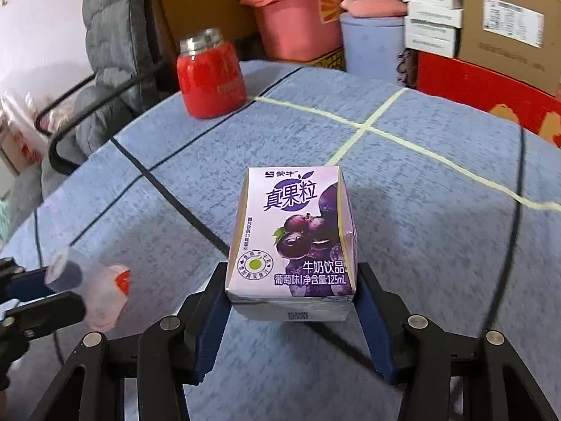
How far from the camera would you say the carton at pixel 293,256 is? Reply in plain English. Estimated at 107 mm.
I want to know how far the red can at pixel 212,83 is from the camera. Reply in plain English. 290 mm or so.
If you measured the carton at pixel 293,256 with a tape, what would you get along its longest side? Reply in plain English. My estimate is 73 mm.
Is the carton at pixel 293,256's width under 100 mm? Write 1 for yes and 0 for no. 1
